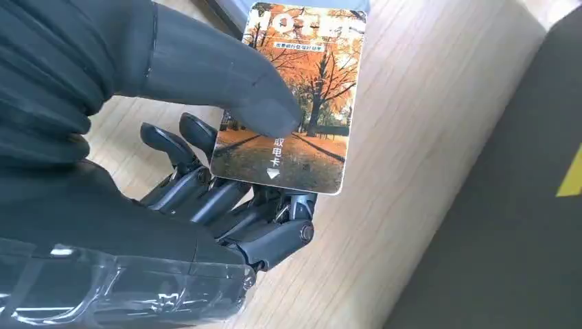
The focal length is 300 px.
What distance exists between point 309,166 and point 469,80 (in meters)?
0.212

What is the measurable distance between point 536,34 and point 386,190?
222 mm

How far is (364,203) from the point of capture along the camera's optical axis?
0.226 metres

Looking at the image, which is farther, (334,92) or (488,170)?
(488,170)

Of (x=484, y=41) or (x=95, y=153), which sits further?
(x=484, y=41)

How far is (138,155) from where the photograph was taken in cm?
20.3

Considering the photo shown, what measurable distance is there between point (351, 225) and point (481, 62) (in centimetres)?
18.5

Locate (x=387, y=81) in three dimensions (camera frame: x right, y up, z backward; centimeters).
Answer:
(7.4, 6.7, -22.9)

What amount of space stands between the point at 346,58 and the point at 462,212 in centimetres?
17.1

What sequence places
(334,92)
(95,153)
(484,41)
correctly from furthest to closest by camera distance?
(484,41), (95,153), (334,92)

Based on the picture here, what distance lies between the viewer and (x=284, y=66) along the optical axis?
127mm

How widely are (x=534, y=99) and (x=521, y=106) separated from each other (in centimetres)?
1.1

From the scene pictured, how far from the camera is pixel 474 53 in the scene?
255 millimetres

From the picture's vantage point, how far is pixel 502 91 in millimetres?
267

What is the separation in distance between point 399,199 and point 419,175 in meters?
0.027

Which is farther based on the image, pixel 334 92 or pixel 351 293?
pixel 351 293

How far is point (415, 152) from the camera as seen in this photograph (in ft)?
0.783

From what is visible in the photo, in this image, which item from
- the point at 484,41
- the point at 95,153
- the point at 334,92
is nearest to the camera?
the point at 334,92

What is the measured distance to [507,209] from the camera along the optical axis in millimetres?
184

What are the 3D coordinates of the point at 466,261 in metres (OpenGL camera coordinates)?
(0.111, -0.060, -0.187)

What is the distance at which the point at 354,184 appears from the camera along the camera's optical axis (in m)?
0.223

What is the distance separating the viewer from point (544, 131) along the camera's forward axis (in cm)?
19.9

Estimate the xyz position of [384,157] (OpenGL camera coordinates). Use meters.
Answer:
(0.072, 0.008, -0.230)
